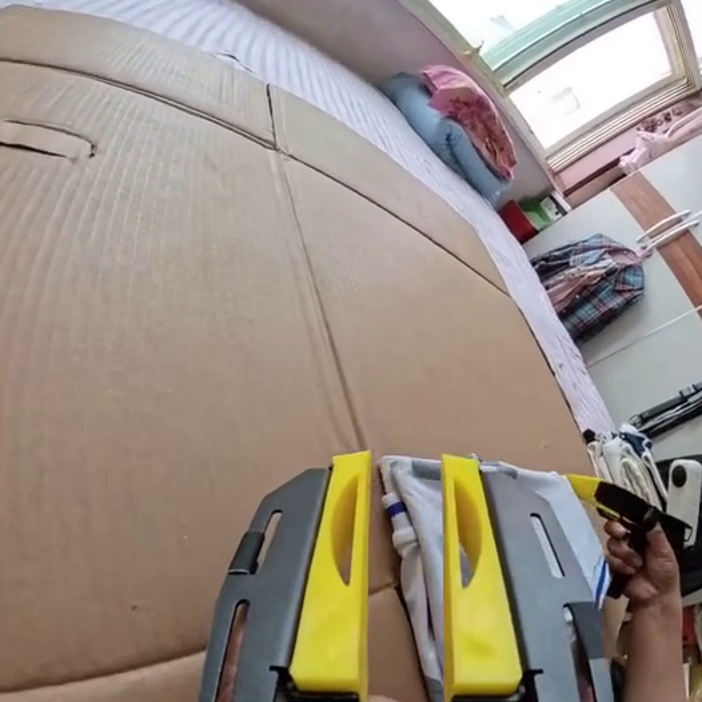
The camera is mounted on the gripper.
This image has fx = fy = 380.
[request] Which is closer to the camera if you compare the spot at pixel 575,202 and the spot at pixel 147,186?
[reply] The spot at pixel 147,186.
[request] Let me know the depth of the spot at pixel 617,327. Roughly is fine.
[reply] About 7 ft.
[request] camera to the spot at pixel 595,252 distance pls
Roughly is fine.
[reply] About 7 ft.
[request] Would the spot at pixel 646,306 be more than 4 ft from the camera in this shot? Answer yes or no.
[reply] Yes.
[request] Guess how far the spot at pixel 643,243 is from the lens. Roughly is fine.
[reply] About 7 ft.
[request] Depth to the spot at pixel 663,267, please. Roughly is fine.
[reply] About 7 ft.
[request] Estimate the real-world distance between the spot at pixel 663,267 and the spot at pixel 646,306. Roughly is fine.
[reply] About 1 ft.
